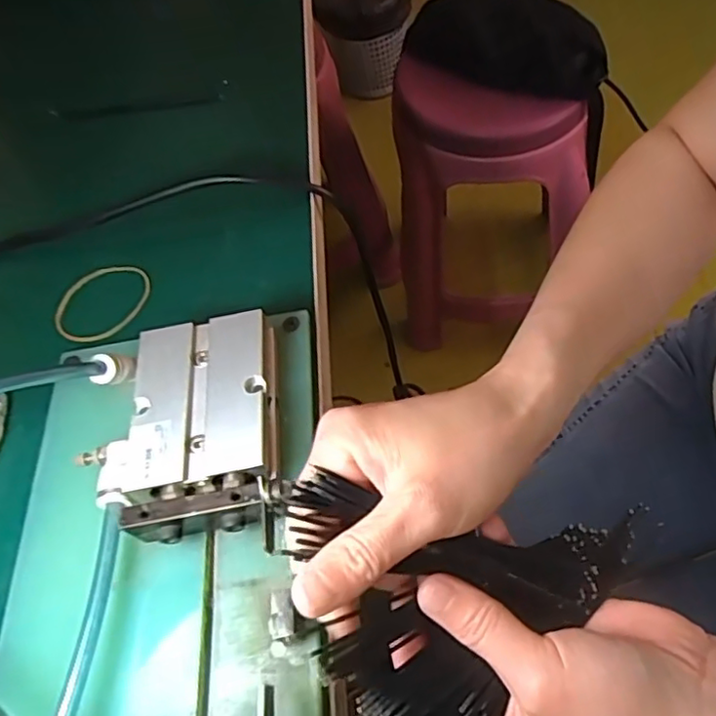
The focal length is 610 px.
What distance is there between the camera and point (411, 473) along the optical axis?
20.9cm

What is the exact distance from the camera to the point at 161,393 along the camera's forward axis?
10.56 inches

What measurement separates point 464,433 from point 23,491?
19.9cm

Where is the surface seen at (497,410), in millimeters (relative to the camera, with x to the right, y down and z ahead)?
(54, 19, 223)

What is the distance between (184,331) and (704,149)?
10.39 inches

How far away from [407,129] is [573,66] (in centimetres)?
23.3

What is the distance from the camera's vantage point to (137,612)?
0.245m

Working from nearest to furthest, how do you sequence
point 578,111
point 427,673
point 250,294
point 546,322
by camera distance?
point 427,673
point 546,322
point 250,294
point 578,111

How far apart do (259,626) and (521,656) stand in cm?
9.5

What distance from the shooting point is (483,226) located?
1278 millimetres

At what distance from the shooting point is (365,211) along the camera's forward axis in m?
1.161

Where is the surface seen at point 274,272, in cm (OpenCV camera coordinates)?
(-4.0, -4.4, 32.8)

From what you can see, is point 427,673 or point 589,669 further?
point 427,673

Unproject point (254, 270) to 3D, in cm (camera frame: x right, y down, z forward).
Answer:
(-5.1, -4.6, 33.3)

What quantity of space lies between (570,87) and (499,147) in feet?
0.388

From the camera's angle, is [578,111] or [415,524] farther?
[578,111]

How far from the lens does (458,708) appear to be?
0.670ft

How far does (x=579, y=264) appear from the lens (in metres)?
0.276

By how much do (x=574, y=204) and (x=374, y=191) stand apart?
1.393ft

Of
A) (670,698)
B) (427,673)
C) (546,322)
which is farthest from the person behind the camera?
(546,322)

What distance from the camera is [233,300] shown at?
330 mm

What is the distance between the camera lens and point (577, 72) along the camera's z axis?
0.752m
